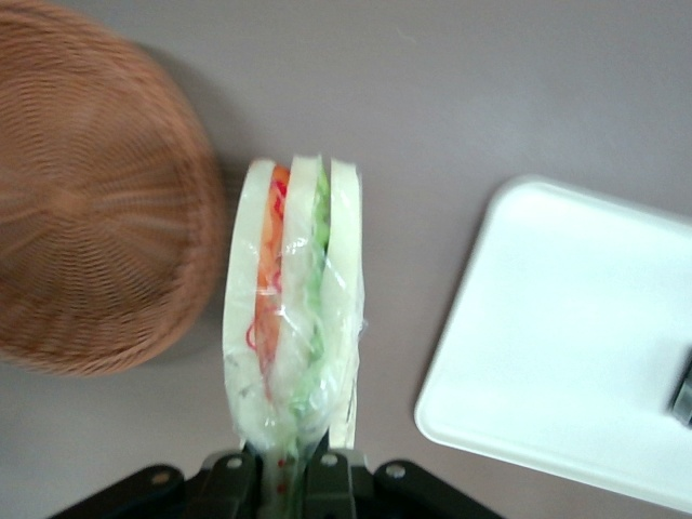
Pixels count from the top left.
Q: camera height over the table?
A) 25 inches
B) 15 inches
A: B
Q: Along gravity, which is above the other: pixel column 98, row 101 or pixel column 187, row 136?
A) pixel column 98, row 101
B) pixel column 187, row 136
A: B
